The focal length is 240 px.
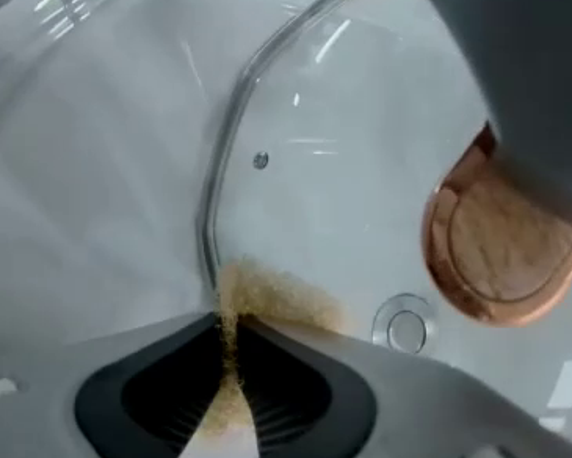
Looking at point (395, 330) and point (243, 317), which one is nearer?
point (243, 317)

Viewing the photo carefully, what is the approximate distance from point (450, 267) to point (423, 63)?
168 millimetres

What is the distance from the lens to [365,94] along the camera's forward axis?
0.571 ft

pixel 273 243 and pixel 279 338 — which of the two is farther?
pixel 273 243

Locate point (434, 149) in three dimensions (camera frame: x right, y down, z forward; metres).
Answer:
(0.147, -0.071, 0.211)

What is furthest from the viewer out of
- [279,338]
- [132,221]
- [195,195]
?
[195,195]

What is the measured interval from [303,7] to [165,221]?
19.4 cm

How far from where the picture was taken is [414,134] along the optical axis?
8.00 inches

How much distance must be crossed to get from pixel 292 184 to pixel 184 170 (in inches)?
3.15

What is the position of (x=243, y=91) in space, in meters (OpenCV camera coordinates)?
(-0.028, -0.101, 0.154)

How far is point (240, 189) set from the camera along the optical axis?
0.164 m

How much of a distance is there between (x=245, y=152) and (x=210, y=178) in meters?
0.032

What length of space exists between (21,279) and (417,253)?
0.288 m

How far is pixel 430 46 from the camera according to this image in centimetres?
15.0

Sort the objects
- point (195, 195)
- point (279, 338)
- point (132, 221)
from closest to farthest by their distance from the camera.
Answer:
point (279, 338), point (132, 221), point (195, 195)

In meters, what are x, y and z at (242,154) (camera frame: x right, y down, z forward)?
(-0.031, -0.054, 0.165)

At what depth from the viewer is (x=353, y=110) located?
0.596ft

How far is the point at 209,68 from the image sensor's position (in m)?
0.137

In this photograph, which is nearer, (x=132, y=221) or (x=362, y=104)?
(x=132, y=221)

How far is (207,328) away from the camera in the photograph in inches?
3.77

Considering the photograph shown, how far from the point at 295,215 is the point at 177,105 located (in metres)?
0.116

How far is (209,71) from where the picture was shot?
0.454 ft

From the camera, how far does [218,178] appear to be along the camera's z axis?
16.2cm
